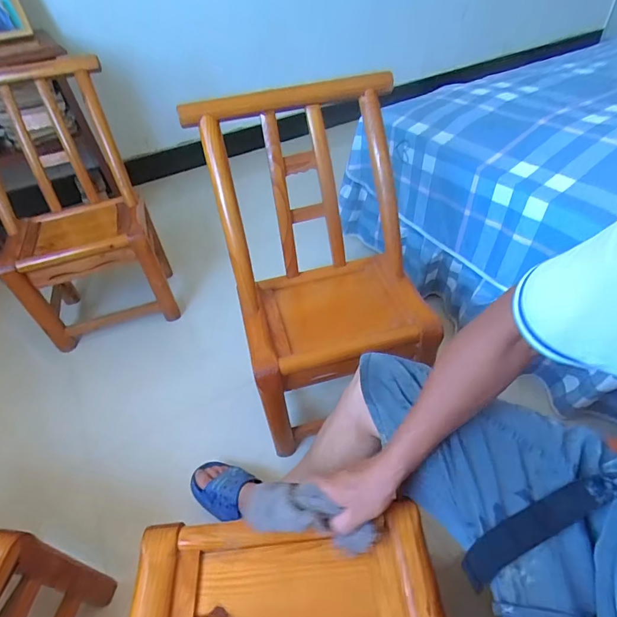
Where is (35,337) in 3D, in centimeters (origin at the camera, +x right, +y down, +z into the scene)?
(-87.4, 9.4, 127.6)

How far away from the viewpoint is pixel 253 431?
3.574 ft

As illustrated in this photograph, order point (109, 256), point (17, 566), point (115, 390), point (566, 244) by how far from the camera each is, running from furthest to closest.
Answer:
point (115, 390) → point (109, 256) → point (566, 244) → point (17, 566)

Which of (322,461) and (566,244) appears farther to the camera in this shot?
(566,244)

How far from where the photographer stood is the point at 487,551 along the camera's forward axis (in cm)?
41.6

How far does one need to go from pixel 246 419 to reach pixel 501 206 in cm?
85.0

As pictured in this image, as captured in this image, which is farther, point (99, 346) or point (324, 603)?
point (99, 346)

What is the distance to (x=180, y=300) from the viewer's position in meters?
1.545

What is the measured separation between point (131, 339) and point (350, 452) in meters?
0.908

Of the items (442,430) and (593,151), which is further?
(593,151)

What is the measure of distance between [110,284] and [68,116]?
594 millimetres

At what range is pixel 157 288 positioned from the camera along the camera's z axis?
1215 mm

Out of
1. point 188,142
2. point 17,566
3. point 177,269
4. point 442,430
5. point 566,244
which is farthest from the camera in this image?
point 188,142

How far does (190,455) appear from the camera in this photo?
116.6 centimetres

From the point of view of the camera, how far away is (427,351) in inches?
32.07

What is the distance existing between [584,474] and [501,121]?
0.885 m

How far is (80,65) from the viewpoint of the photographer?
3.435ft

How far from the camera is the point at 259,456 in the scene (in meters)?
1.052

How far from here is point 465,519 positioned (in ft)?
1.453

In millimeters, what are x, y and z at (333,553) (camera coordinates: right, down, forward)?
(33, 323, 523)

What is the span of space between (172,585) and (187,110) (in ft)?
2.456

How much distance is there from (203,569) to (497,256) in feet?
2.868

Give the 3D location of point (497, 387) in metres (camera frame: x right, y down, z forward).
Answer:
(0.208, 0.087, 0.437)
